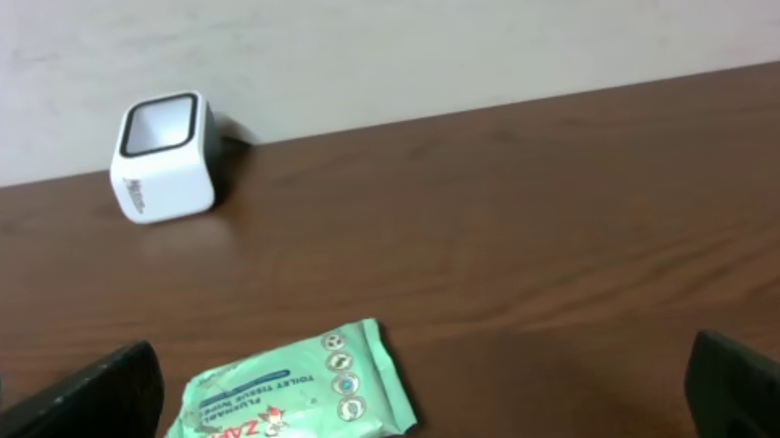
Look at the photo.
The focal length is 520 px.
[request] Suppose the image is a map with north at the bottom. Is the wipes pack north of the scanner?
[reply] yes
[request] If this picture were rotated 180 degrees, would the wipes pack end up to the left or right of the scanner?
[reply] left
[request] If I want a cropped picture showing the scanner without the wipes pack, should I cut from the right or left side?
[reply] right
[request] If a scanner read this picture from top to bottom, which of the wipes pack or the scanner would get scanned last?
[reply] the wipes pack
